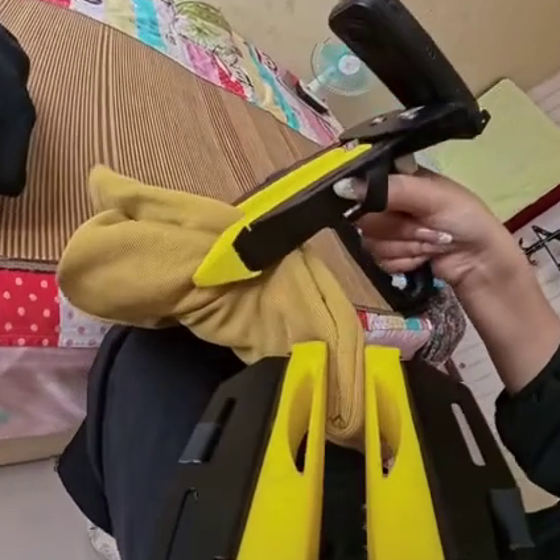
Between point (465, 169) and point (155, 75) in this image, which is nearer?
point (155, 75)

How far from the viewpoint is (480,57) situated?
92.82 inches

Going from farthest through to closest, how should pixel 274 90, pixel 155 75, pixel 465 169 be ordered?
1. pixel 465 169
2. pixel 274 90
3. pixel 155 75

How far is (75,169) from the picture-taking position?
587mm

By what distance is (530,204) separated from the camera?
2334 millimetres

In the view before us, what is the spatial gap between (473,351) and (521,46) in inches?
101.29

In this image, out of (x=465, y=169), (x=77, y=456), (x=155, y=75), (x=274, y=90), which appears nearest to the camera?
(x=77, y=456)

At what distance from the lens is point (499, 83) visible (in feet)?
8.295

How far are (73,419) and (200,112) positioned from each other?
0.861 m

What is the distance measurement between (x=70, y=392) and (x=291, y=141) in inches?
47.83

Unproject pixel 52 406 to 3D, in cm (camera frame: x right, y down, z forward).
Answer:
(-38.8, 18.7, 54.9)

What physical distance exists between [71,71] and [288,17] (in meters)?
1.610

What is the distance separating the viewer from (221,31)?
160.6cm

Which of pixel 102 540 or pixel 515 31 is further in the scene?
pixel 515 31

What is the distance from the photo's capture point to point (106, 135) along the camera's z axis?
700 mm

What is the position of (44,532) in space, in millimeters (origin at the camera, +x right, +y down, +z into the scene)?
(-657, 603, 741)

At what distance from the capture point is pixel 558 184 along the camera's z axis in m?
2.193

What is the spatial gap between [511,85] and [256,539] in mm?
3432

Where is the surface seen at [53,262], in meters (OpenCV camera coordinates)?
(-0.298, -0.034, 0.457)

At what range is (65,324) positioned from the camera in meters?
0.454

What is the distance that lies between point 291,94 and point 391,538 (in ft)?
7.021

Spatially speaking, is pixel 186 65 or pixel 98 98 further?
pixel 186 65

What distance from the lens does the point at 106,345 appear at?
0.445 metres
